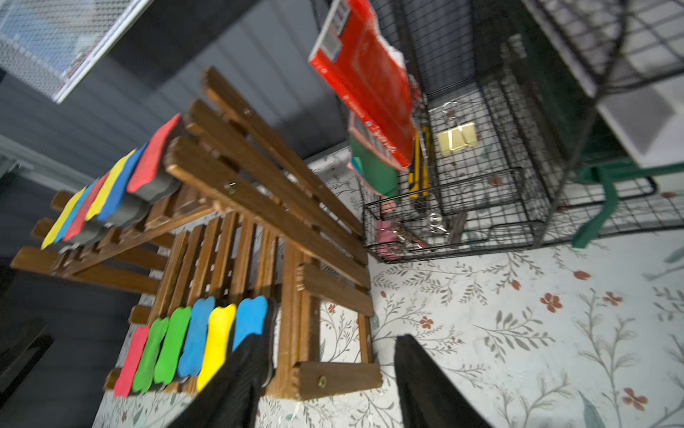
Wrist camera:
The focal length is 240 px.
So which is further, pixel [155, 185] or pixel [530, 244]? Pixel [530, 244], I'd say.
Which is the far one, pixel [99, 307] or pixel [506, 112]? Pixel [99, 307] is further.
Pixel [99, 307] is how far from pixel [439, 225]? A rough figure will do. 34 inches
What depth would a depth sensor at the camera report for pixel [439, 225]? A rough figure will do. Estimated at 13 inches.
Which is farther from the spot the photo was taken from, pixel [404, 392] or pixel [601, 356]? Pixel [601, 356], by depth.
